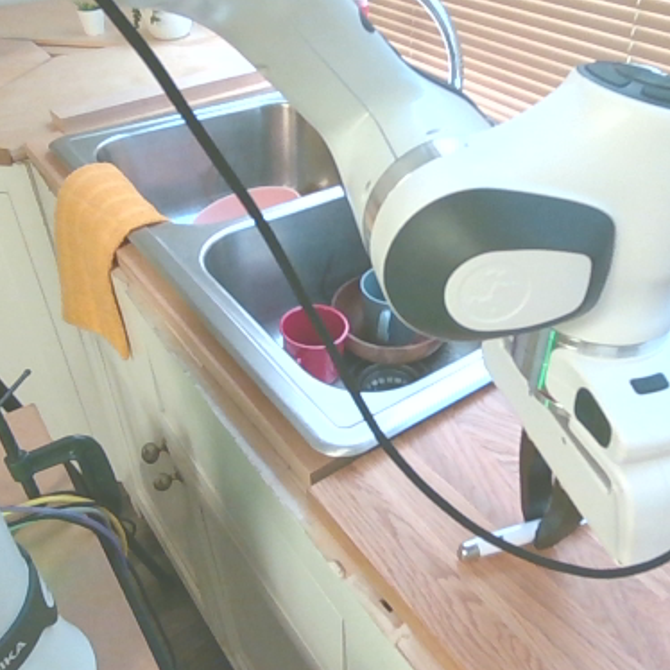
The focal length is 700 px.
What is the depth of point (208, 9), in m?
0.319
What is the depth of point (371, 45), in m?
0.375
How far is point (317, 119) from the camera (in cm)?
39.4
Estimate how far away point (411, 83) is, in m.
0.393
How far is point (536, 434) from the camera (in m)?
0.471
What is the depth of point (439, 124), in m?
0.360
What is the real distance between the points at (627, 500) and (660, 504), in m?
0.019
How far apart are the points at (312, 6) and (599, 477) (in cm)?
29.9
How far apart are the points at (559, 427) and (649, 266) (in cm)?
13.6
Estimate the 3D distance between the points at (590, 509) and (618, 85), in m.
0.243
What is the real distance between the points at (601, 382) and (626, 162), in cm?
11.9
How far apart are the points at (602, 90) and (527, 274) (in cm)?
8.9
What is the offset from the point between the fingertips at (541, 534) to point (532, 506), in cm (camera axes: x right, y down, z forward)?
-0.7, -2.2, -0.3
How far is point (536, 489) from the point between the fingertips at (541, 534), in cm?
4.0
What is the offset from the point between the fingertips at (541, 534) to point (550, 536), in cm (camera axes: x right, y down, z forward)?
-0.4, -1.2, -4.0
